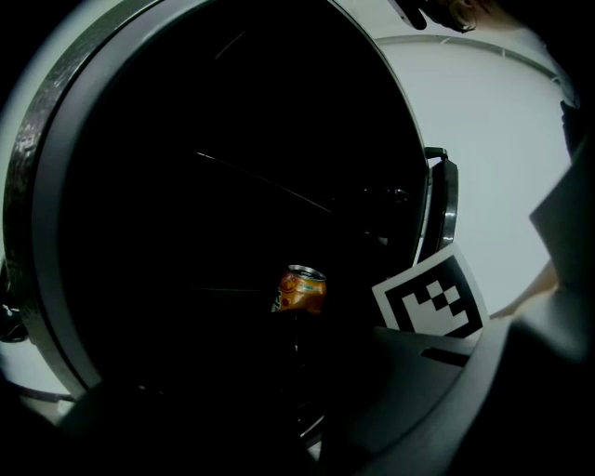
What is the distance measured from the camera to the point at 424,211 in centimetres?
20.1

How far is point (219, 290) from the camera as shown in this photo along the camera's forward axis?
0.871 ft

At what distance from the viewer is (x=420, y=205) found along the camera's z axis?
0.669 ft

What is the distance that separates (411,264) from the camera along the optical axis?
0.207 metres
